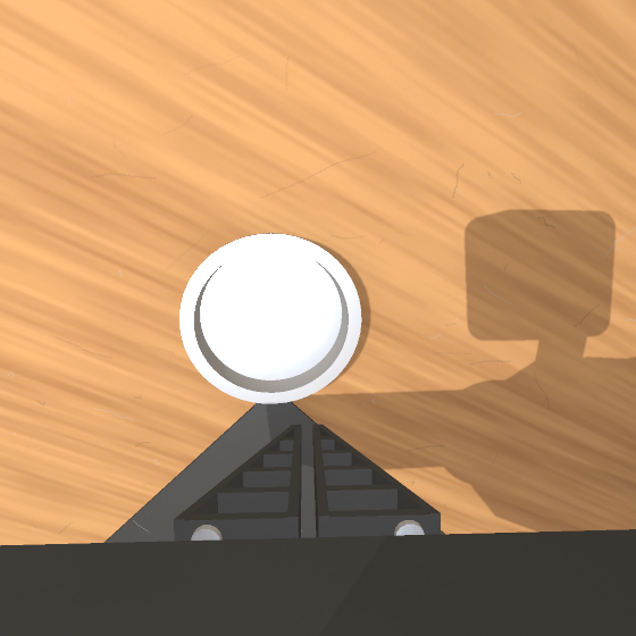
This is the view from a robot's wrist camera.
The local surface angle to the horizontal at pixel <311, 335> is 0 deg.
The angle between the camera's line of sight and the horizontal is 69 deg.
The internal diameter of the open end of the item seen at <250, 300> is 2 inches.
